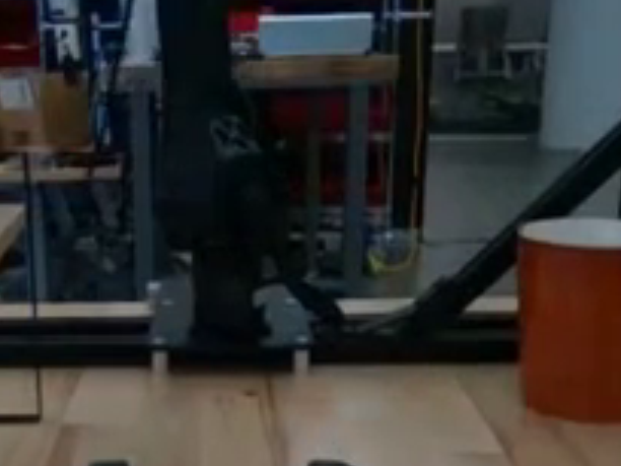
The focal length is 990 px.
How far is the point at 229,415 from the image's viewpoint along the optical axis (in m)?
0.654

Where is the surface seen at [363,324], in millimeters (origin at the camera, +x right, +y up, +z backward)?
(39, -73, -791)

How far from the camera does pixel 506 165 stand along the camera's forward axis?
4.740 meters

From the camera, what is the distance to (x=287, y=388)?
71.0cm

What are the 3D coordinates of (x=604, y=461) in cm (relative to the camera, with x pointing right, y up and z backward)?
(17.0, -13.6, -60.5)

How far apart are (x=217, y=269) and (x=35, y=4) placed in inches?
156.31

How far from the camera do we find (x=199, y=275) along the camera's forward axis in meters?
0.751

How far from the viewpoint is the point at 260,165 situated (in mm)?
732

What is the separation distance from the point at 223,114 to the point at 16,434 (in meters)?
0.269

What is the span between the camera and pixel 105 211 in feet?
10.234

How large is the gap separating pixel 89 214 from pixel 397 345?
8.268 ft

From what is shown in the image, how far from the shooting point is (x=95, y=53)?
11.268 ft

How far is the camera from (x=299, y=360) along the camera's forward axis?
2.465 feet

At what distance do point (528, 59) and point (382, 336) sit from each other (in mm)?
4187

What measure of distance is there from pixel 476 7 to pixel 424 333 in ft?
13.600

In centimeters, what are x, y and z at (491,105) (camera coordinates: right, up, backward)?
(79.1, 56.6, -477.1)

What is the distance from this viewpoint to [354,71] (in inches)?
111.98

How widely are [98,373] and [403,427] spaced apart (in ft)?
0.772
